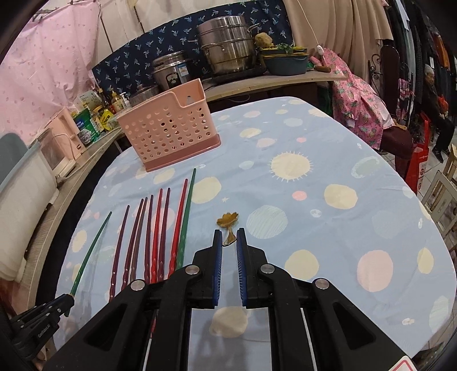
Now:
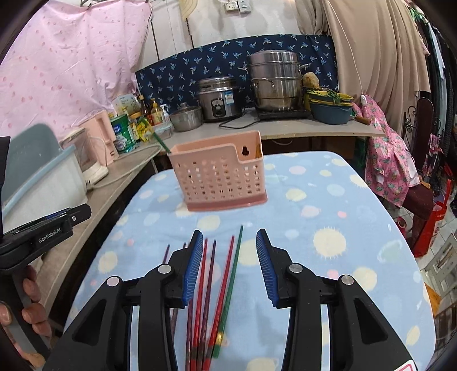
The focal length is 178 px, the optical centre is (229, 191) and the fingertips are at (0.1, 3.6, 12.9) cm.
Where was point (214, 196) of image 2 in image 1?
[166, 148]
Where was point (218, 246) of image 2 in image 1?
[172, 192]
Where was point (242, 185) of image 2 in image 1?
[190, 131]
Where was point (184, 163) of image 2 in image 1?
[132, 123]
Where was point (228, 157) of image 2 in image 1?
[169, 105]
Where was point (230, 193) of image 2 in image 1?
[180, 142]
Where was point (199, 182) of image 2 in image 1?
[149, 138]
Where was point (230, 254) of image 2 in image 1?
[183, 196]
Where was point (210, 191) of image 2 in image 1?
[161, 145]
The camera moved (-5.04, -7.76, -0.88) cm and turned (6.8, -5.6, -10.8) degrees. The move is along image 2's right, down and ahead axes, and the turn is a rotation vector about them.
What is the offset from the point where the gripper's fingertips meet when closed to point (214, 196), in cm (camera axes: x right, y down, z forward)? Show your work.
In image 1: (166, 148)
Lens distortion: too large to triangulate
Depth: about 37.8 cm
Right of the camera = (x - centre x) * depth / focal length = (214 - 229) * 37.8 / 178 = -3.2 cm
Down from the camera = (y - centre y) * depth / focal length = (196 - 191) * 37.8 / 178 = 1.1 cm
From the fingertips = (right, down, depth) - fingertips = (-3.2, 1.1, 37.8) - (0.1, 3.6, 12.9) = (-3.3, -2.5, 24.9) cm
Would the fingertips close on that exact spot? no
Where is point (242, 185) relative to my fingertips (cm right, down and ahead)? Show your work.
In image 1: (190, 131)
Lens distortion: too large to triangulate
Depth: about 36.2 cm
Right of the camera: about 2.6 cm
Down from the camera: about -1.4 cm
From the fingertips = (right, down, depth) - fingertips = (2.6, -1.4, 36.2) - (0.1, 3.6, 12.9) = (2.5, -5.0, 23.3) cm
Would the fingertips close on that exact spot? no
